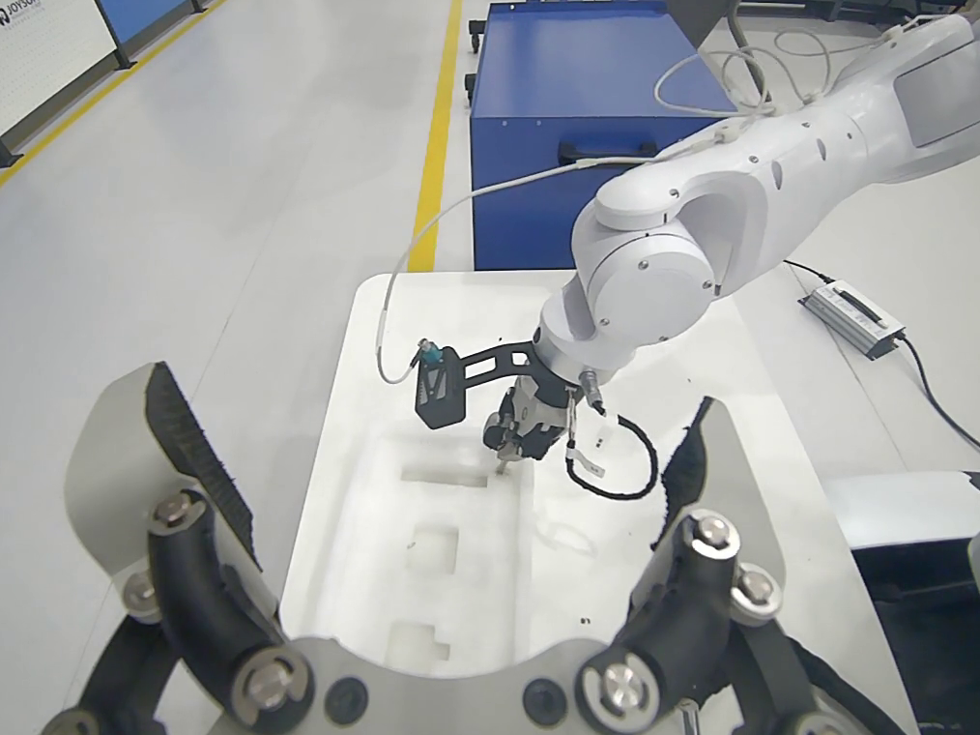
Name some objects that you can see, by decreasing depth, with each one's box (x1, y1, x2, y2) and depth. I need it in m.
1. silver power adapter: [799, 279, 905, 360], 1.336 m
2. blue metal cabinet: [471, 1, 734, 270], 0.743 m
3. white foam tray: [310, 426, 533, 676], 0.460 m

